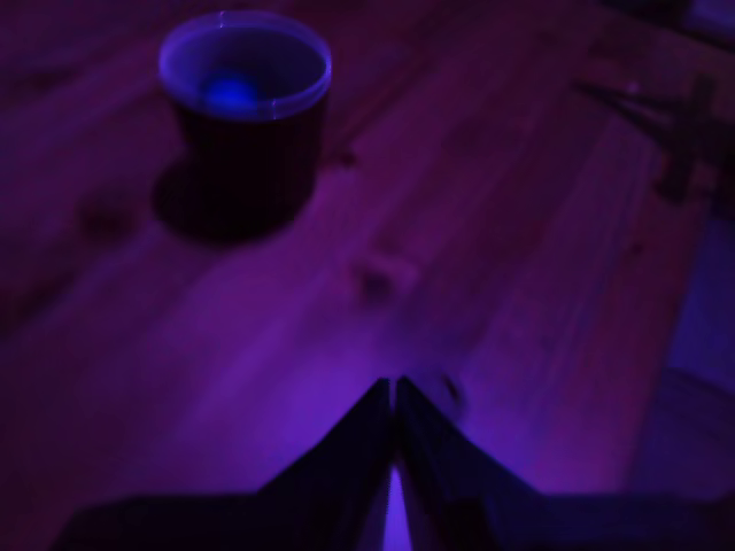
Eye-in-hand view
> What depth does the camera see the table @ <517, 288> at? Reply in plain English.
Roughly 29.4 cm from the viewpoint.
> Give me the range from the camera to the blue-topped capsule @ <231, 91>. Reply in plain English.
I'd say 28.6 cm.
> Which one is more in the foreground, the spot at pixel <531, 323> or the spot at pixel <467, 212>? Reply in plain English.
Closer: the spot at pixel <531, 323>
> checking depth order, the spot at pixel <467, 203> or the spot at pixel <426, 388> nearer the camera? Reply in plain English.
Looks like the spot at pixel <426, 388>.
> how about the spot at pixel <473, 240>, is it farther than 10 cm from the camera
Yes.
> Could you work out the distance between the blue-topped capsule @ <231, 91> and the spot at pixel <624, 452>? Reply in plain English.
I get 27.2 cm.
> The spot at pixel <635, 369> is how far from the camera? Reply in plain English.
I'd estimate 27.1 cm.
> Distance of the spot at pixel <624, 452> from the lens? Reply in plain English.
About 24.3 cm.
